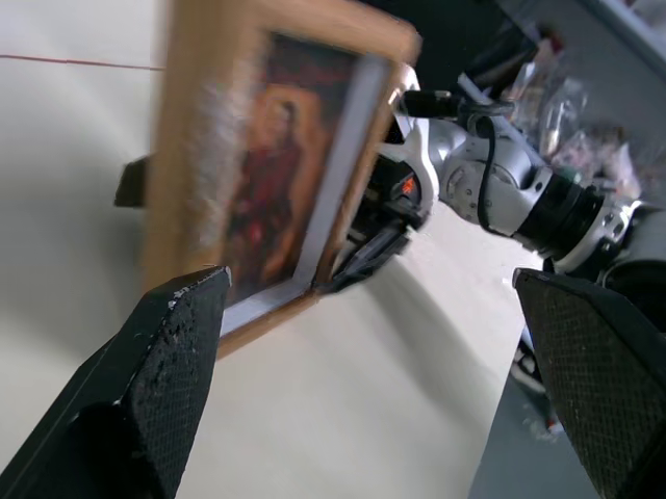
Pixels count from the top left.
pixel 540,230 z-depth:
30.4 cm
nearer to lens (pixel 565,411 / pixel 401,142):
pixel 565,411
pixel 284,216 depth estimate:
20.8 cm
